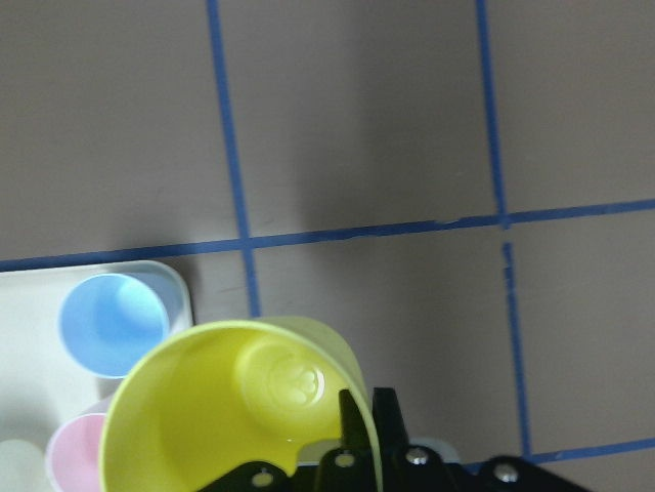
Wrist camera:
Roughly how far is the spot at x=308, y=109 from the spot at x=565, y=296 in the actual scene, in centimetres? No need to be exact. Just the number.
30

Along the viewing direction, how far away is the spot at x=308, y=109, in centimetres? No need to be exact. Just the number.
43

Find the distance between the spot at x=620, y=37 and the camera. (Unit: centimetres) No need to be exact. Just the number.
45

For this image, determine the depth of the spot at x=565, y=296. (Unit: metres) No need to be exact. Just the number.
0.46

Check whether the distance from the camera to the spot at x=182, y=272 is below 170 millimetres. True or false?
False

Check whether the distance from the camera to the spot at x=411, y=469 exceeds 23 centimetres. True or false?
False

